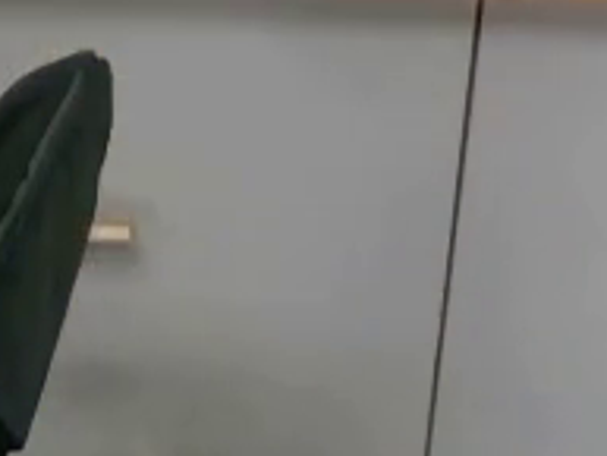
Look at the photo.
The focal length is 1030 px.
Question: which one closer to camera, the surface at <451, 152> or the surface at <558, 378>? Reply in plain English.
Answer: Comparing the surface at <451, 152> with the surface at <558, 378>, the nearer to the camera is the surface at <451, 152>.

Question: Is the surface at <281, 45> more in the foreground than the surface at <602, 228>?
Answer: yes

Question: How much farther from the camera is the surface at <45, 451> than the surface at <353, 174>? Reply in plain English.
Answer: The difference in camera distance, the surface at <45, 451> minus the surface at <353, 174>, is 0.162 metres.

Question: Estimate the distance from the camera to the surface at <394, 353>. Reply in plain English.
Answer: The distance between the lens and the surface at <394, 353> is 0.488 metres.

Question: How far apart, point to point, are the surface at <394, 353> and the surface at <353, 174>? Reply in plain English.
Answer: Straight-line distance, the surface at <394, 353> to the surface at <353, 174>: 0.119 metres.

